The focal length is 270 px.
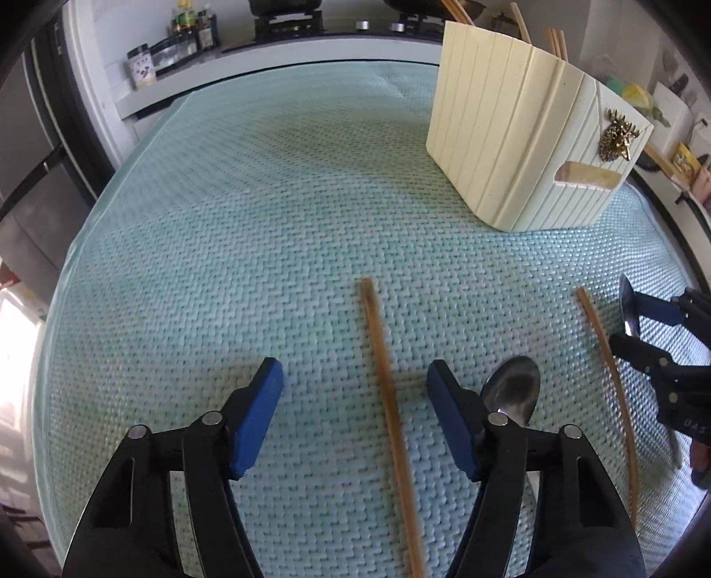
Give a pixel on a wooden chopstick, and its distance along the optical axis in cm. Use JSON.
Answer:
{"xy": [387, 400], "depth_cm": 11.4}

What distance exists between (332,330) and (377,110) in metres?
0.27

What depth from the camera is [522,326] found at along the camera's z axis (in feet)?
0.43

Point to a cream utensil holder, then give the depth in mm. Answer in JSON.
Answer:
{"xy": [511, 138], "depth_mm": 116}

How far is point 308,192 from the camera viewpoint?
0.18 meters

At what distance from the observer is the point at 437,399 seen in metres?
0.10

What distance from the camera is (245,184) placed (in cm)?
18.8

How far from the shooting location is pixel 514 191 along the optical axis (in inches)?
5.39

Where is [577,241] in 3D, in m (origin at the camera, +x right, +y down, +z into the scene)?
(0.186, -0.044, 0.168)

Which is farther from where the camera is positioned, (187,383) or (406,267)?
(406,267)

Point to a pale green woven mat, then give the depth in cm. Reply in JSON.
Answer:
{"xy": [222, 249], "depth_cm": 15.6}

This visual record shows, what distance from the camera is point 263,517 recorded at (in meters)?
0.09

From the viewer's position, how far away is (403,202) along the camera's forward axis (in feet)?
0.58

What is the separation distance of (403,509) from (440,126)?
0.24m

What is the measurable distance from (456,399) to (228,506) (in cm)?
7.6

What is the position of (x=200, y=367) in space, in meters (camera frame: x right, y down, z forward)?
(-0.076, 0.037, 0.119)

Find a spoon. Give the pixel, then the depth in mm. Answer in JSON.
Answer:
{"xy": [511, 391], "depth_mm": 93}

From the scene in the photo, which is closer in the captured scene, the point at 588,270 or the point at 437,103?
the point at 588,270

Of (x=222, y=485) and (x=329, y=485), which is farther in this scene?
(x=329, y=485)

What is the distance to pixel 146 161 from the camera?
22.9cm

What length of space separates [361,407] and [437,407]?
0.106ft
